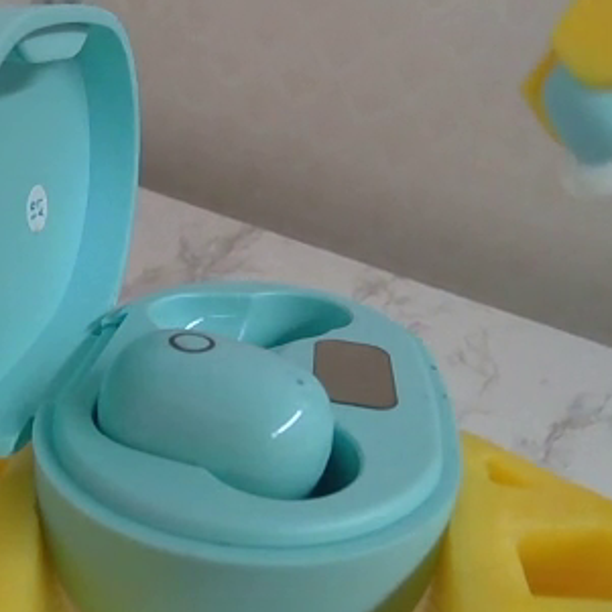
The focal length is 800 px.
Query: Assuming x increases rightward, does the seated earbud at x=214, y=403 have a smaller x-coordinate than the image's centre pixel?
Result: yes
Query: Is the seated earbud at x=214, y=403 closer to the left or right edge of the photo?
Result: left
